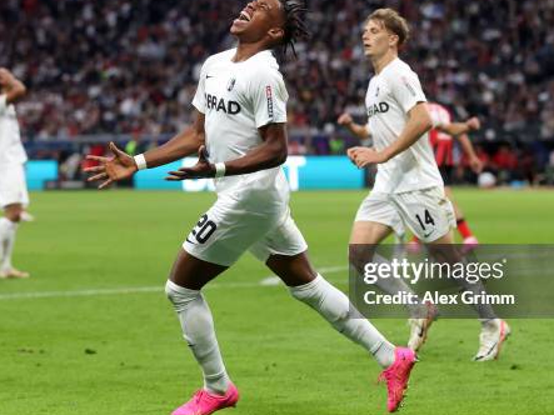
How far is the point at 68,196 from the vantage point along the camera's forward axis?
75.8 metres

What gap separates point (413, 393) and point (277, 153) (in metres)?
2.61

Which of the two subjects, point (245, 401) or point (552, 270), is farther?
point (552, 270)

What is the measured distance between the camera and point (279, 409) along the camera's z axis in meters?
14.6

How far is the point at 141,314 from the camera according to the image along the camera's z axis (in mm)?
23662

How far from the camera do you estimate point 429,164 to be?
19.3m

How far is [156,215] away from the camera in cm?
5466

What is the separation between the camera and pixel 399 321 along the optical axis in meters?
22.1

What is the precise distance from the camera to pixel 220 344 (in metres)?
19.8

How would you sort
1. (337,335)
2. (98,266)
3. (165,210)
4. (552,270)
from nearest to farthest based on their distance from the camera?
(337,335)
(552,270)
(98,266)
(165,210)

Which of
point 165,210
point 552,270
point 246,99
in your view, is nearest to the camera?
point 246,99

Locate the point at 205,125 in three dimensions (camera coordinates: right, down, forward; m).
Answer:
(-0.40, -0.45, 14.26)

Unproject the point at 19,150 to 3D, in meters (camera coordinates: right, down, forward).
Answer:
(-3.09, -0.68, 30.80)

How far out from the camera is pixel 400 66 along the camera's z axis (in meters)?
18.6

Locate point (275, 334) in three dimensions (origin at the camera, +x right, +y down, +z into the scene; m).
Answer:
(-0.01, 1.04, 20.99)

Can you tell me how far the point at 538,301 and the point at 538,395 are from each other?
27.0 ft

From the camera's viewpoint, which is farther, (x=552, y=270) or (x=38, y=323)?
(x=552, y=270)

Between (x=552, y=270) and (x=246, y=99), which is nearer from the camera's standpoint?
(x=246, y=99)

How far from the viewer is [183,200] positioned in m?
67.1

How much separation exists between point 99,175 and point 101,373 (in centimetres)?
400

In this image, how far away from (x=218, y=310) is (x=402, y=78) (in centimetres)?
615

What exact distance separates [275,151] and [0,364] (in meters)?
4.98

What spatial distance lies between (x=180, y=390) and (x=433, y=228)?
3442 mm
